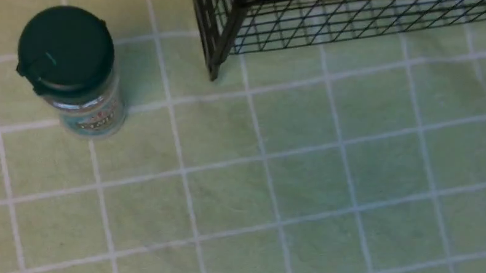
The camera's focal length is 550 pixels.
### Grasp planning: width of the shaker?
Approximately 3.4 centimeters.

